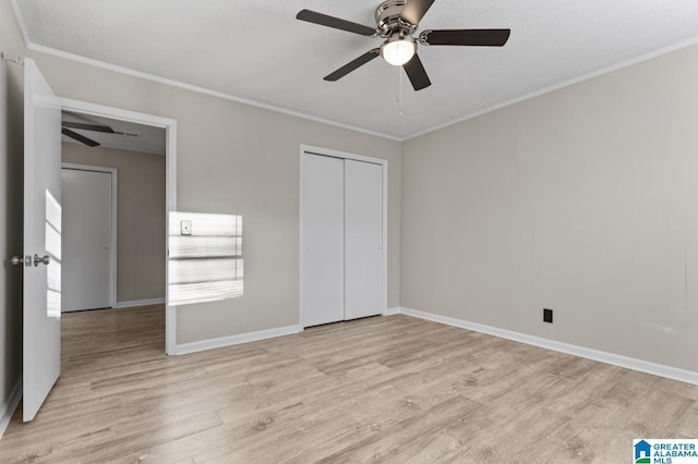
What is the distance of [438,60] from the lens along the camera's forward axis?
274cm

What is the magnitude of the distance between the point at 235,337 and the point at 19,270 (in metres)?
1.74

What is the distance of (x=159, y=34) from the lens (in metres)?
2.44

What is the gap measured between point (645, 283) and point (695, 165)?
930mm

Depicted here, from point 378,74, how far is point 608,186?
216 cm

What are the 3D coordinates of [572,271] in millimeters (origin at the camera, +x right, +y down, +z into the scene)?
(2020, 361, 3127)

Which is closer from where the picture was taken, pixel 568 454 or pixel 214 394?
pixel 568 454

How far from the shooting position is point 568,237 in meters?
3.14

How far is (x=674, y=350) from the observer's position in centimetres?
255

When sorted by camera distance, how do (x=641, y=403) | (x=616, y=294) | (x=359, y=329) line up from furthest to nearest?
(x=359, y=329) → (x=616, y=294) → (x=641, y=403)

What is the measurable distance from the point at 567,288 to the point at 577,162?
114 centimetres

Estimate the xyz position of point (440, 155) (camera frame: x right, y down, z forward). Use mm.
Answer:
(1148, -969, 4352)

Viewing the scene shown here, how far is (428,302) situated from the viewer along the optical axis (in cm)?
448

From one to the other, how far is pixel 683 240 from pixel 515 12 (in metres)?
2.04

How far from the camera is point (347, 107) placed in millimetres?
3754

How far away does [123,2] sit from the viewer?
2.11 meters

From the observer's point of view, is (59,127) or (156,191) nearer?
(59,127)

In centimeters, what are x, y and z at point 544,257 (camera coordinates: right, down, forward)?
(188, 25, 332)

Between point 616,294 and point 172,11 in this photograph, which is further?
point 616,294

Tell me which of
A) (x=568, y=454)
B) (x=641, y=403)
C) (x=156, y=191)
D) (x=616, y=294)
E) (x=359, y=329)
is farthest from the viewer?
(x=156, y=191)

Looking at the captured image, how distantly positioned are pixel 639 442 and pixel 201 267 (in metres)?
3.37

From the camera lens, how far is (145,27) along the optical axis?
7.73ft

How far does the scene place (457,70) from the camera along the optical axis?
291 centimetres
